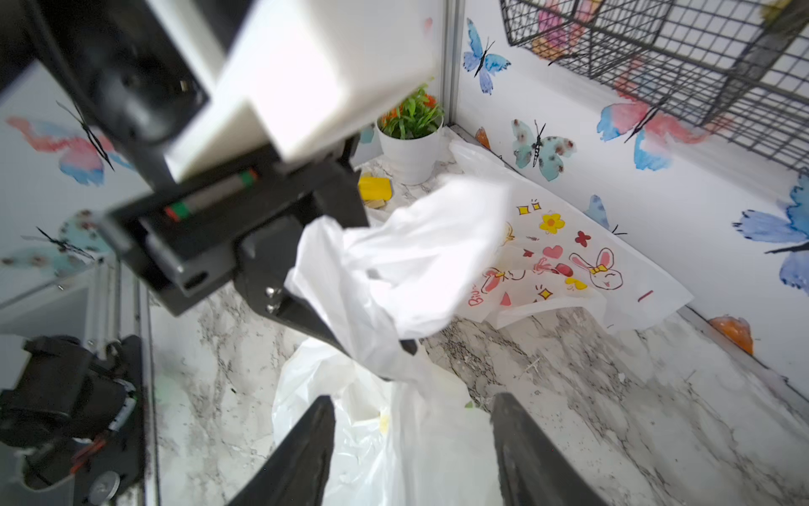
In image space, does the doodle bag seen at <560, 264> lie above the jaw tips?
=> Yes
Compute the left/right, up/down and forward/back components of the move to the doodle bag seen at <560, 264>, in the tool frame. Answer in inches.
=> Right: 8 inches, then down: 4 inches, then forward: 11 inches
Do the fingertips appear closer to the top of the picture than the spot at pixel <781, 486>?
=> Yes
